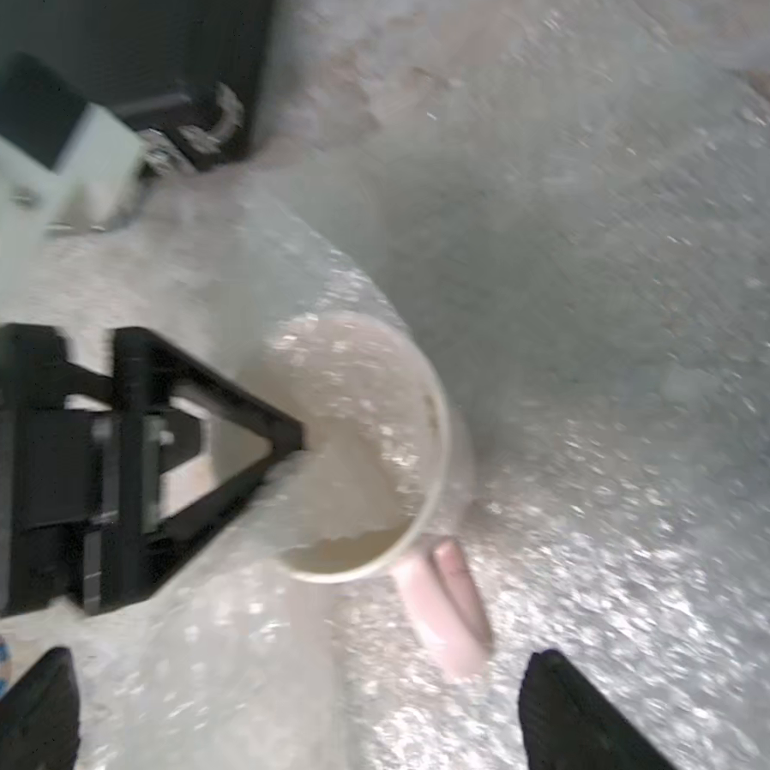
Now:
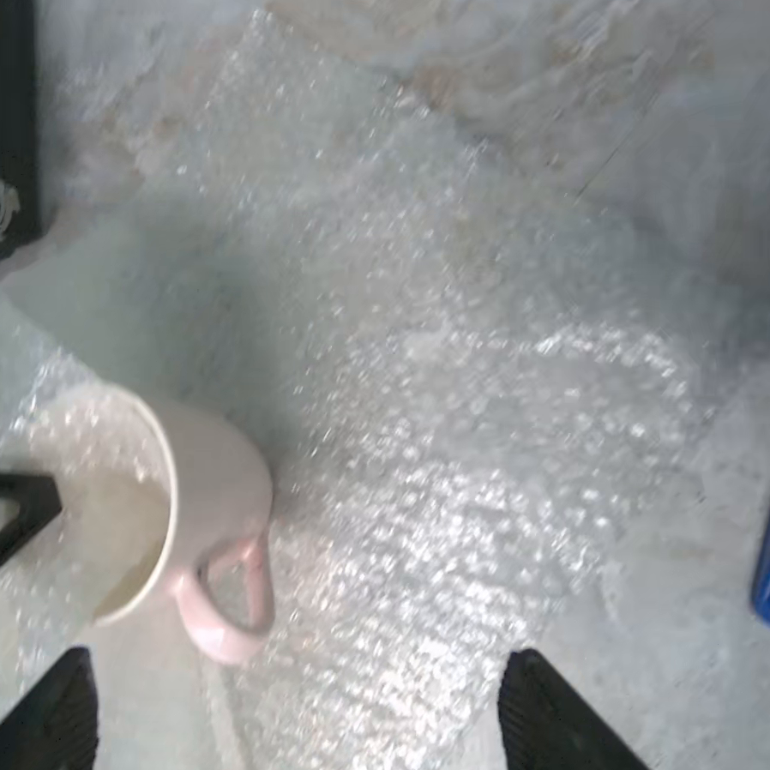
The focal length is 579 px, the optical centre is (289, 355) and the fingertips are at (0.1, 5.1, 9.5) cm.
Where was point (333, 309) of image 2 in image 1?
[582, 315]
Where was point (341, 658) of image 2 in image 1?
[498, 714]
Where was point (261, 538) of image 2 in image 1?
[455, 544]
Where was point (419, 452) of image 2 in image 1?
[674, 529]
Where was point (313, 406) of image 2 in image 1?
[543, 426]
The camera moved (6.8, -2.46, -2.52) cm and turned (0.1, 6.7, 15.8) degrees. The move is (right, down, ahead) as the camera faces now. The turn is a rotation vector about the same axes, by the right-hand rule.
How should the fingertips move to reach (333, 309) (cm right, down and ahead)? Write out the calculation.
Same point in image 1: (582, 315)
Lens distortion: small
Without the rotation = (582, 315) rotated by (-0.1, -6.7, -15.8) degrees = (482, 252)
Shift in x = 482 - 333 = 149 px
Pixels from centre = 482 - 289 = 193 px
Depth = (focal length * move right - pixels from centre * move ahead) / shift = (579 * 6.8 - 193 * (-2.52)) / 149 = (3937.2 - (-486.36)) / 149 = 4423.56 / 149 = 29.7 cm
Right of the camera: about 2.3 cm
Down from the camera: about -2.2 cm
From the fingertips = (right, down, depth) - fingertips = (2.3, -2.2, 29.7) - (0.1, 5.1, 9.5) = (2.2, -7.3, 20.2) cm
Would closing now pinch that exact spot? no
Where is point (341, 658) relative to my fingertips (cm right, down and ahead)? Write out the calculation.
Same point in image 1: (498, 714)
Lens distortion: small
Without the rotation = (498, 714) rotated by (-0.1, -6.7, -15.8) degrees = (510, 641)
Shift in x = 510 - 341 = 169 px
Pixels from centre = 510 - 289 = 221 px
Depth = (focal length * move right - pixels from centre * move ahead) / shift = (579 * 6.8 - 221 * (-2.52)) / 169 = (3937.2 - (-556.92)) / 169 = 4494.12 / 169 = 26.6 cm
Right of the camera: about 2.4 cm
Down from the camera: about 13.0 cm
From the fingertips = (right, down, depth) - fingertips = (2.4, 13.0, 26.6) - (0.1, 5.1, 9.5) = (2.3, 7.9, 17.1) cm
Would closing now pinch that exact spot? no
